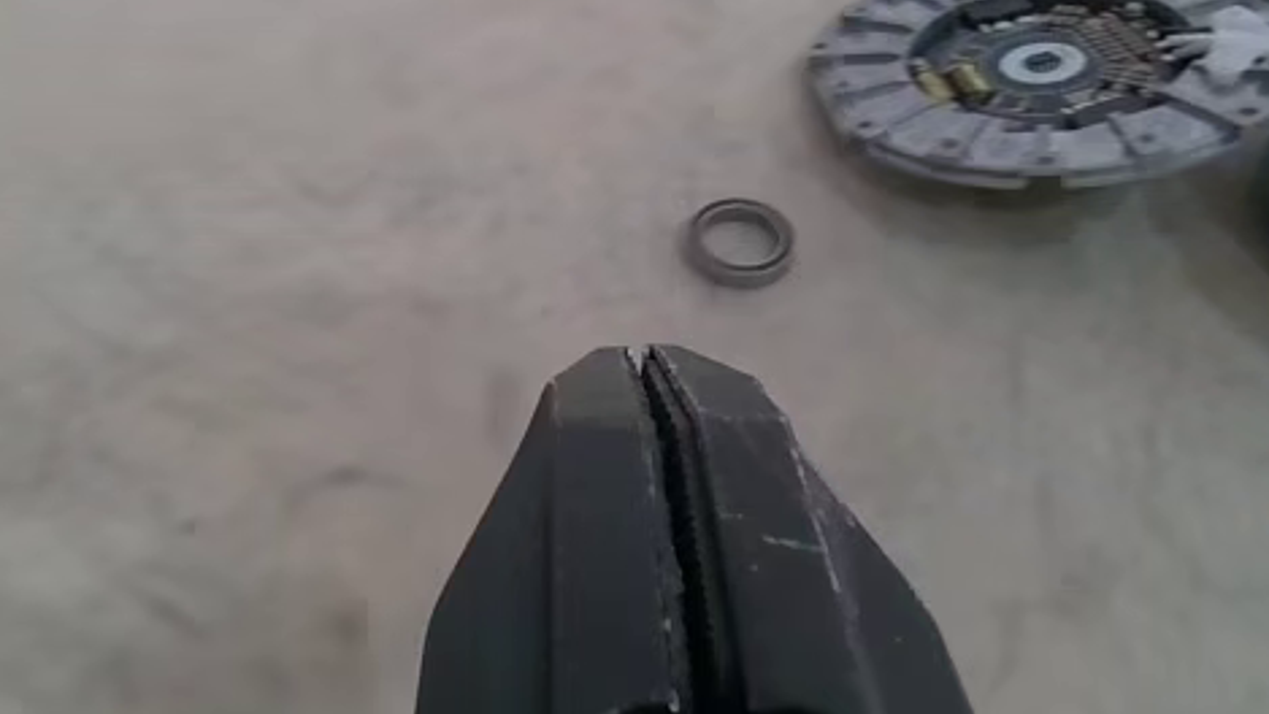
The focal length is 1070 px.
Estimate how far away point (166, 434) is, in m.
0.17
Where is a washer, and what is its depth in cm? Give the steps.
Pixel: (737, 242)
Edge pixels: (685, 243), (794, 243)
Size in the image = 794 - 685 = 109 px
True size ≈ 1.9 cm
Depth = focal length × true size / size in the image = 1070 × 1.9 / 109 = 18.7 cm
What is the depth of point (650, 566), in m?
0.07
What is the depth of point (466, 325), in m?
0.18
